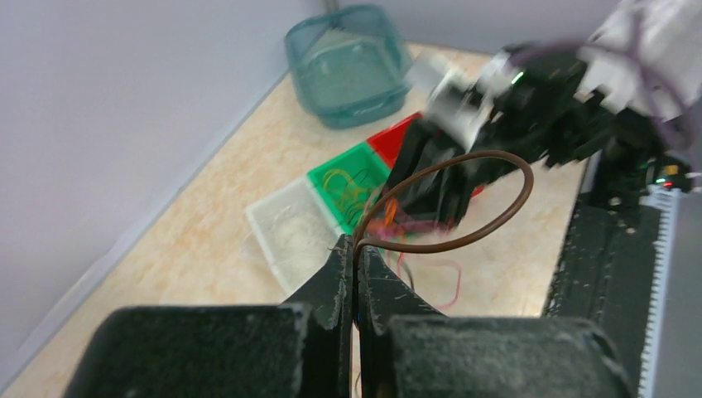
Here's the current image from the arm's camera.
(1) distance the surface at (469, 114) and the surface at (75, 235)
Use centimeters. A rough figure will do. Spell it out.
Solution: seventy centimetres
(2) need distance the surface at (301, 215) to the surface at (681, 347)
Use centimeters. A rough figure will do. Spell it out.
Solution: fifty-eight centimetres
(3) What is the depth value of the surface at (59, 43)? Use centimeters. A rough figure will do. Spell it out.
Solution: fifty-three centimetres
